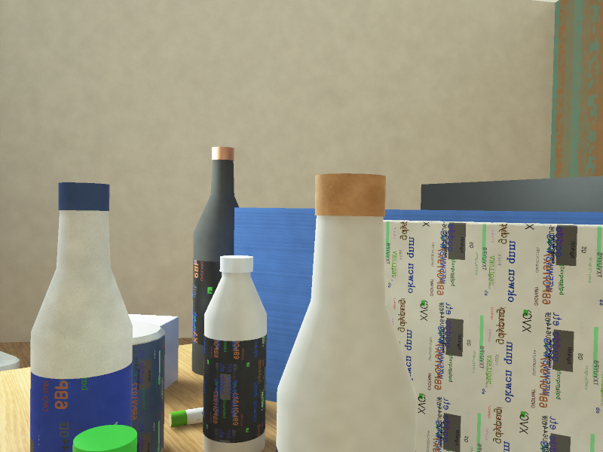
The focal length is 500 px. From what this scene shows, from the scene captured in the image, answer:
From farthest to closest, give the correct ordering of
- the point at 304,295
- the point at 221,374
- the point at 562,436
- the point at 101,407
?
the point at 304,295
the point at 221,374
the point at 101,407
the point at 562,436

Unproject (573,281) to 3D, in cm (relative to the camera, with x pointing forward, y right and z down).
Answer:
(28.0, 15.1, 3.1)

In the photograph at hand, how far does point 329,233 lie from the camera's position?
0.675 ft

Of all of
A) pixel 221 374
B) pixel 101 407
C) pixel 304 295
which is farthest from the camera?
pixel 304 295

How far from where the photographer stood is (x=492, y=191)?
99.0cm

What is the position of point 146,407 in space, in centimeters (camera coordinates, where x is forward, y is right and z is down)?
(42.0, -12.9, 15.2)

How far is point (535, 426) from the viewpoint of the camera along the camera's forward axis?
29.0cm

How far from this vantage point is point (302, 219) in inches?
21.75

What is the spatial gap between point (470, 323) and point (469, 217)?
0.19m

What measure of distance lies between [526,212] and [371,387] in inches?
12.67

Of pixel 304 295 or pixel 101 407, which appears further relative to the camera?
pixel 304 295

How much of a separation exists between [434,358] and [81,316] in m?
0.22

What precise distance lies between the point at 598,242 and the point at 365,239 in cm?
15.3

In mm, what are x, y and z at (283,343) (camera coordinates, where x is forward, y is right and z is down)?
(566, -21, 132)

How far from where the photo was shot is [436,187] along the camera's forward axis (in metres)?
1.10

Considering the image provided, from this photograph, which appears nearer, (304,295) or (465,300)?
(465,300)

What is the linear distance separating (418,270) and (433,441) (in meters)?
0.11

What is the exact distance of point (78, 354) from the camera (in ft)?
0.97

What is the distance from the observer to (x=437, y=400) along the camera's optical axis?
31.4 cm

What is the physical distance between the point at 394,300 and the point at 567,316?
99 millimetres

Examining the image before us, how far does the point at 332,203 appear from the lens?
20.4 centimetres

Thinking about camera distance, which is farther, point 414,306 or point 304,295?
point 304,295

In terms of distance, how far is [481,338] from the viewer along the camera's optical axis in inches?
11.90
